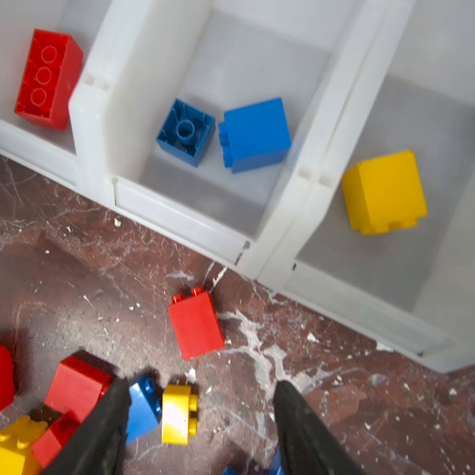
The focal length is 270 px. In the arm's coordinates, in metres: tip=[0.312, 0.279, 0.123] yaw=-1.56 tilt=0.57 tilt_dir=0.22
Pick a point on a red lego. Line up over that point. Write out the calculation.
Red lego: pixel (48, 79)
Spot straight below the gripper: (213, 326)
Error right in the picture ≈ -0.130 m
Error up in the picture ≈ 0.180 m
Picture right, in the arm's axes = (cos(yaw), sin(yaw)) = (cos(-1.56), sin(-1.56)) = (0.011, -1.000)
Picture up, in the arm's axes = (-sin(yaw), cos(yaw)) = (1.000, 0.011)
Move = error right · picture right + error up · picture up = -0.130 · (0.011, -1.000) + 0.180 · (1.000, 0.011) = (0.179, 0.132) m
Target = tip + move = (0.312, 0.279) + (0.179, 0.132) = (0.491, 0.411) m
Length of the move = √(0.179² + 0.132²) = 0.222 m
Lined up before the move (within 0.02 m)? 0.222 ≥ 0.02, so no
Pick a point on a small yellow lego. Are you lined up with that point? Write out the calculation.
Small yellow lego: pixel (177, 414)
Spot straight below the gripper: (213, 326)
Error right in the picture ≈ -0.026 m
Error up in the picture ≈ -0.057 m
Picture right, in the arm's axes = (cos(yaw), sin(yaw)) = (cos(-1.56), sin(-1.56)) = (0.011, -1.000)
Picture up, in the arm's axes = (-sin(yaw), cos(yaw)) = (1.000, 0.011)
Move = error right · picture right + error up · picture up = -0.026 · (0.011, -1.000) + (-0.057) · (1.000, 0.011) = (-0.057, 0.025) m
Target = tip + move = (0.312, 0.279) + (-0.057, 0.025) = (0.255, 0.304) m
Length of the move = √((-0.057)² + 0.025²) = 0.062 m
Lined up (within 0.02 m)? 0.062 ≥ 0.02, so no
